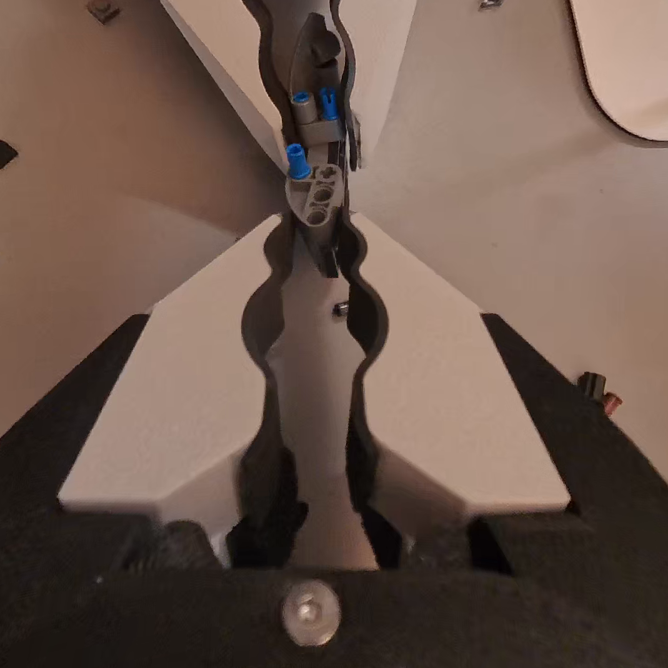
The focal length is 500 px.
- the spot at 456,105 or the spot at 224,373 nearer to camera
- Closer: the spot at 224,373
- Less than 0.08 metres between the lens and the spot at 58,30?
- No.
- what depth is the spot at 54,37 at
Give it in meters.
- About 0.164 metres.
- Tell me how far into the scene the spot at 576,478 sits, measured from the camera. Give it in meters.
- That's 0.071 metres.
